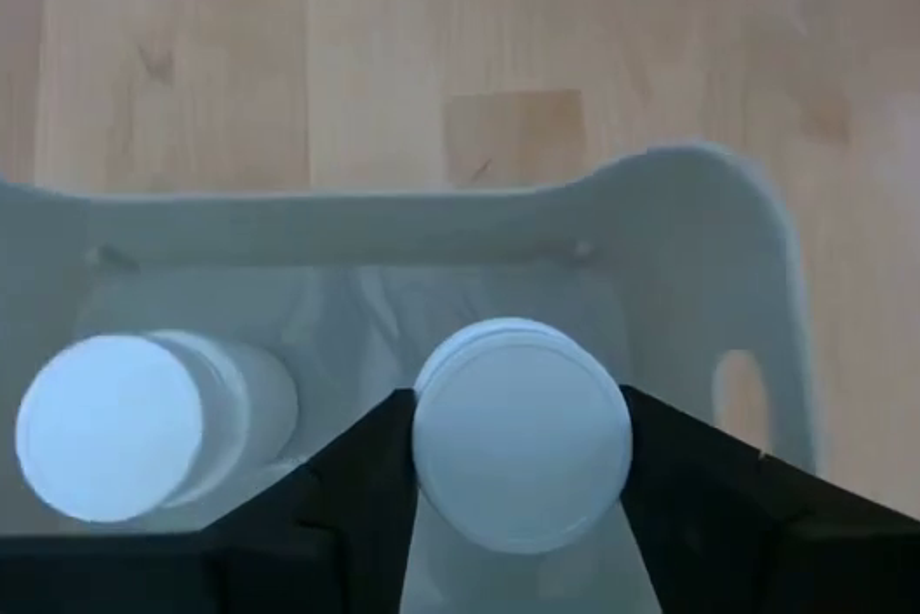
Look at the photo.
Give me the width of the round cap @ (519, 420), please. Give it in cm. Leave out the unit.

3.4

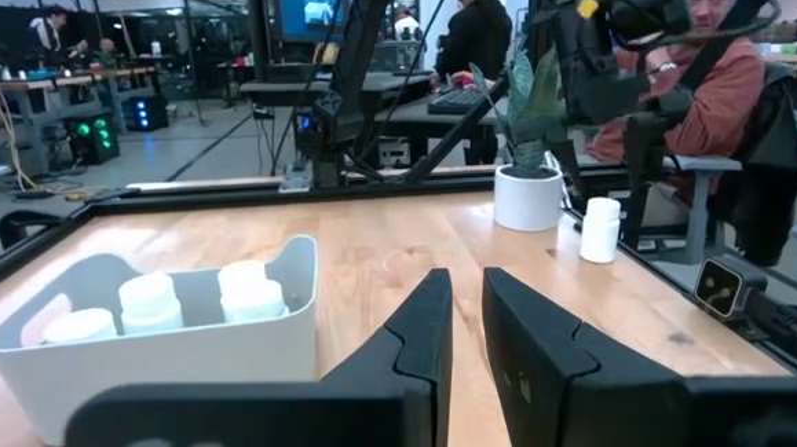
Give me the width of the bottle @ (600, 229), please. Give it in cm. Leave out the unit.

4.0

